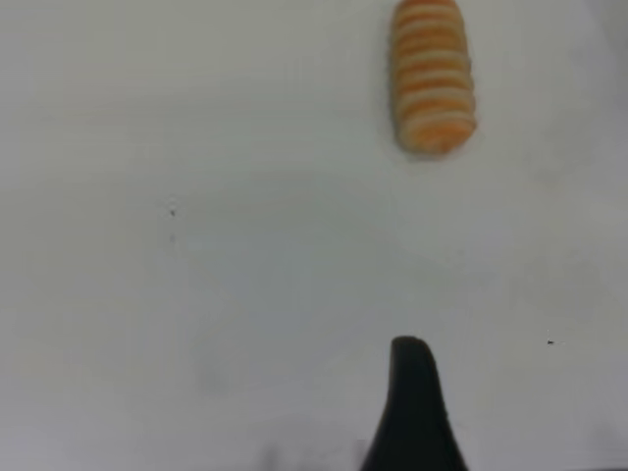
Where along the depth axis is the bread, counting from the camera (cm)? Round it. It's about 47 centimetres away.
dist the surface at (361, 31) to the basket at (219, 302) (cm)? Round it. I can't see the basket here.
